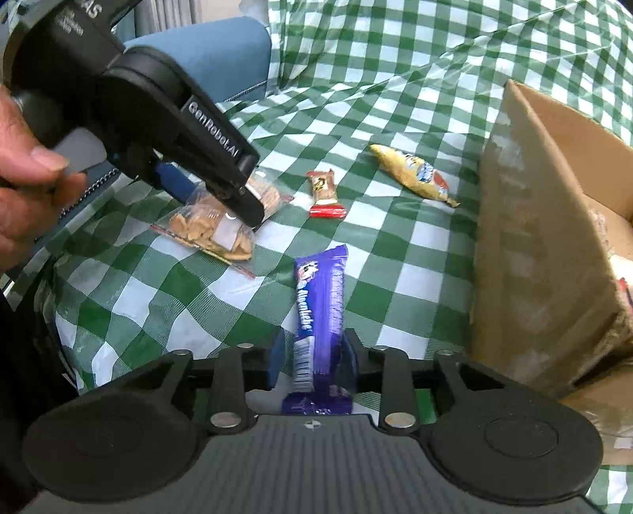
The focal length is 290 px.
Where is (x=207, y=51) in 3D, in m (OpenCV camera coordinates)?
(-0.150, -0.302, 0.319)

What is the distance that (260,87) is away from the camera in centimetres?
46.1

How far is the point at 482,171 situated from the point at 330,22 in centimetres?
40.6

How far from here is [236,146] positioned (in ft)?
0.43

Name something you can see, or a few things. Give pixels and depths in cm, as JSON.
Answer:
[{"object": "open cardboard box", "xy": [542, 244], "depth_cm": 11.0}, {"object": "red-ended bar", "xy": [325, 194], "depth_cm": 26.5}, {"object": "gold packet", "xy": [415, 174], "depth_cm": 28.5}, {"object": "purple Alpenliebe pack", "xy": [320, 312], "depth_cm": 14.8}]

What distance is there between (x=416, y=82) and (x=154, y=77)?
47.8 centimetres

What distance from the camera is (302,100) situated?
1.389 ft

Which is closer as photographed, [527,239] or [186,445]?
[186,445]

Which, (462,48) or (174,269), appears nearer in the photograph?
(174,269)

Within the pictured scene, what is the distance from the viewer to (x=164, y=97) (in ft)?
0.29

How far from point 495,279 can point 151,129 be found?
0.687ft

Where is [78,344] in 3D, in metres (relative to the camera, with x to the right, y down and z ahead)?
(-0.178, 0.061, 0.165)

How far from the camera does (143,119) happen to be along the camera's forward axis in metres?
0.10

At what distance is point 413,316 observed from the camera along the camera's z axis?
0.19 meters

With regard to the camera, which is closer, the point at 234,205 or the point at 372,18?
the point at 234,205

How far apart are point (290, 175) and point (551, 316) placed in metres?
0.27

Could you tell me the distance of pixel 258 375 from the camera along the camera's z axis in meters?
0.09

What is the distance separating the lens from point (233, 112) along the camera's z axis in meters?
0.38
